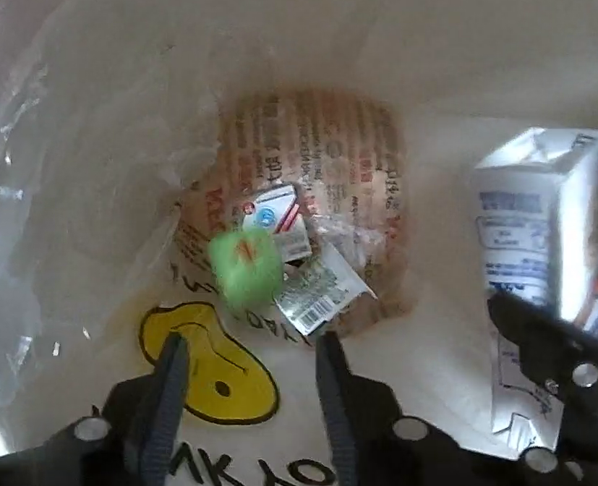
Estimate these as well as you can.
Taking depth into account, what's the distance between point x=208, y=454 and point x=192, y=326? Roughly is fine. ~3 in
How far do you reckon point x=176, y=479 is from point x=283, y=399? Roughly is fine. ~4 in
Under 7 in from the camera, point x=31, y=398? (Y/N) Y
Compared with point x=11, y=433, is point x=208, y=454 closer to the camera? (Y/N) N
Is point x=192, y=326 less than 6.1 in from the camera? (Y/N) N
